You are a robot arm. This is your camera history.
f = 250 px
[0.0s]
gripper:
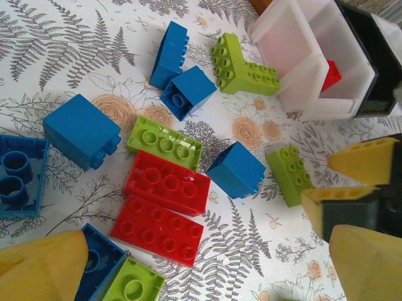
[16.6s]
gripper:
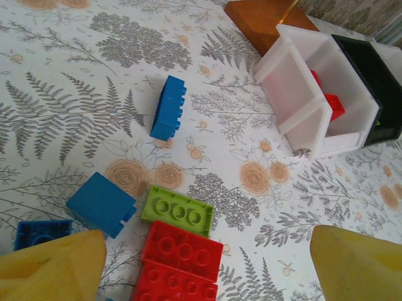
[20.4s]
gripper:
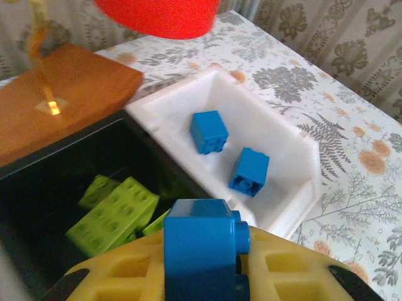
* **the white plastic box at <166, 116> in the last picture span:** 0.193m
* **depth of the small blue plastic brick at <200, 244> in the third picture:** 0.065m
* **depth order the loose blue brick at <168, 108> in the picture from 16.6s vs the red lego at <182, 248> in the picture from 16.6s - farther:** the loose blue brick
